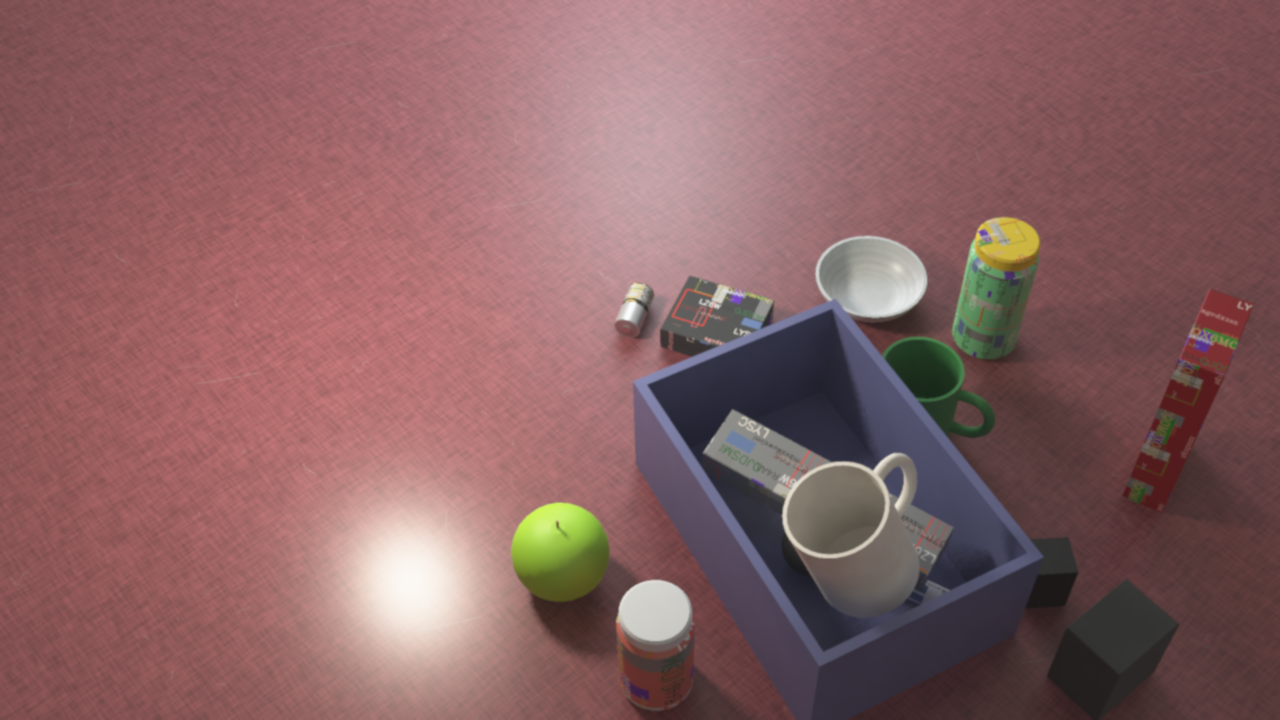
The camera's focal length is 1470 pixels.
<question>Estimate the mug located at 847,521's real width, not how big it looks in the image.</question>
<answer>8.9 centimeters</answer>
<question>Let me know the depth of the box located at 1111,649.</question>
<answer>111.8 centimeters</answer>
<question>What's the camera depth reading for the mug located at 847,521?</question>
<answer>116.5 centimeters</answer>
